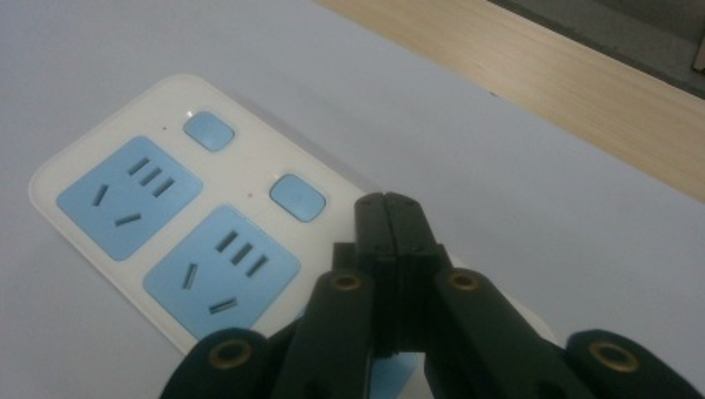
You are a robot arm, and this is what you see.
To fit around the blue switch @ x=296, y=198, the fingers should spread 1.2 centimeters.
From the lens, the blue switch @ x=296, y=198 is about 11.9 centimeters away.
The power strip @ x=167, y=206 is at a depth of 11.6 centimeters.
